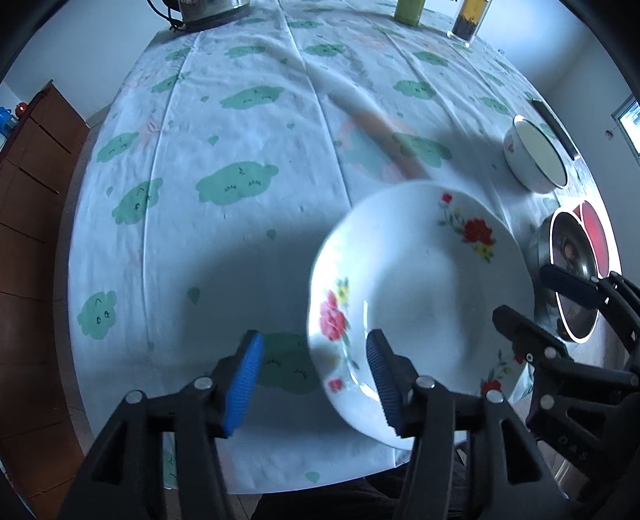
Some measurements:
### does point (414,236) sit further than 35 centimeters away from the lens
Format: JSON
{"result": false}

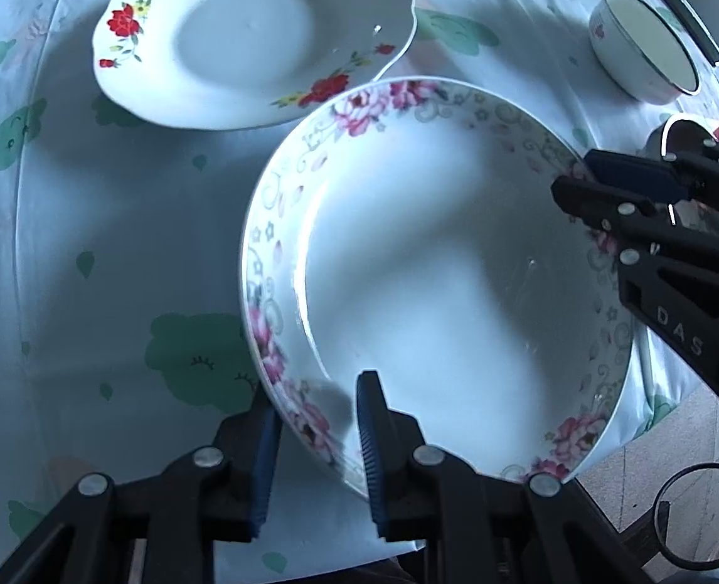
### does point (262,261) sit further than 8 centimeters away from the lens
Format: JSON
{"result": true}

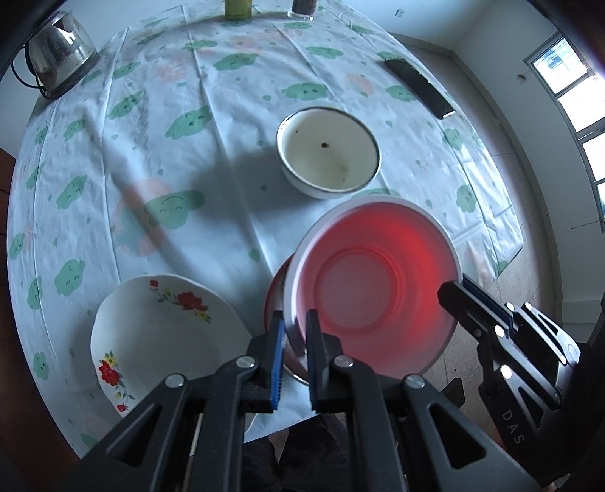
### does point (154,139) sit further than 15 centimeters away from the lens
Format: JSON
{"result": true}

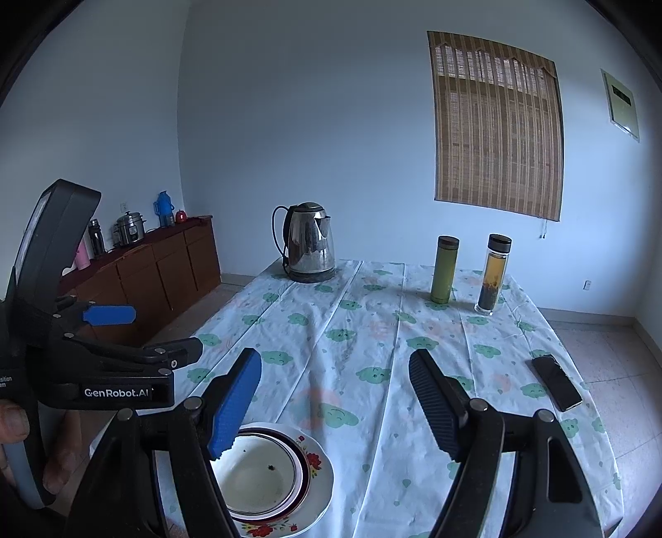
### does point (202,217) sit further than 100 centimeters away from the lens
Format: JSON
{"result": true}

